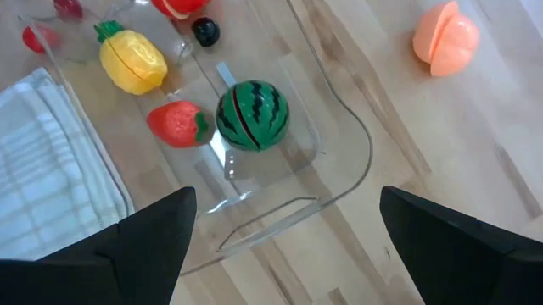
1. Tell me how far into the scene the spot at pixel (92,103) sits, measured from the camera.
274 mm
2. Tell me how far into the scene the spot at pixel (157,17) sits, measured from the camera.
272 mm
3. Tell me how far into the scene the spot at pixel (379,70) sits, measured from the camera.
275 mm
